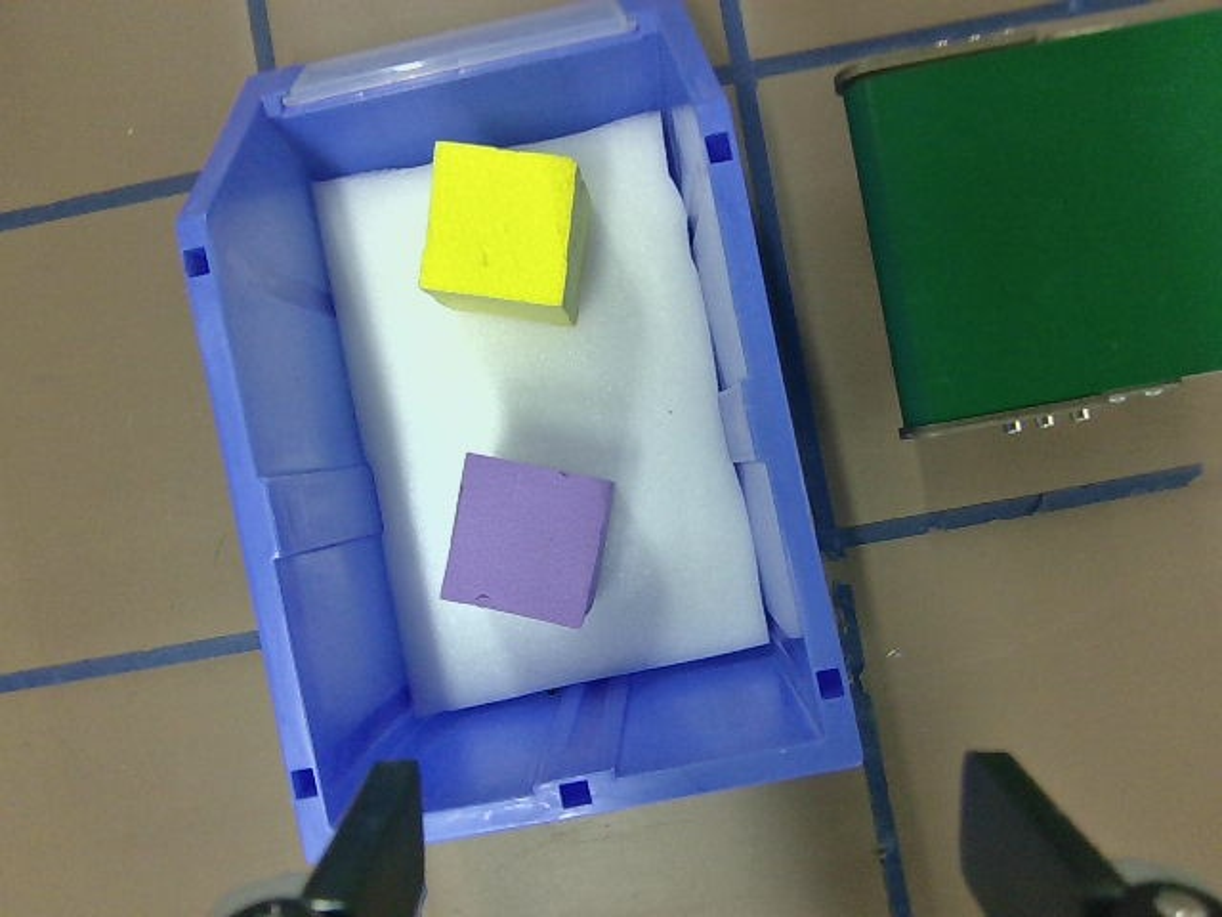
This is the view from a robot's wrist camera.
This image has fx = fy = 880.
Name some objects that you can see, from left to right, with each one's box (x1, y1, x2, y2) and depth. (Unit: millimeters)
1. blue plastic bin: [179, 0, 861, 860], 351 mm
2. white foam sheet: [315, 113, 768, 714], 413 mm
3. yellow cube: [420, 141, 590, 325], 355 mm
4. purple cube: [441, 453, 613, 629], 355 mm

